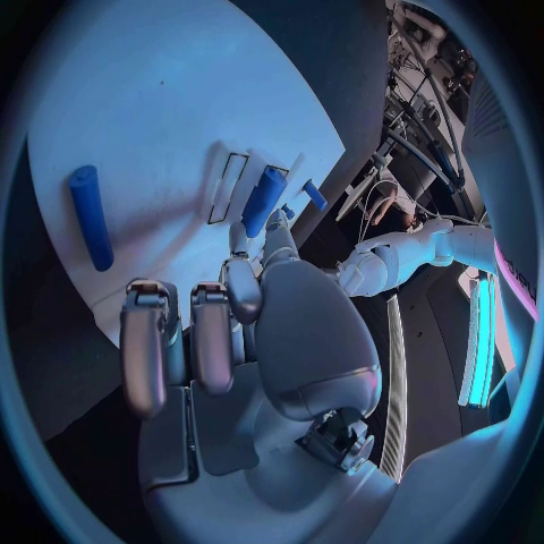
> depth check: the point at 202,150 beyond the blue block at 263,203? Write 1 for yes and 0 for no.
0
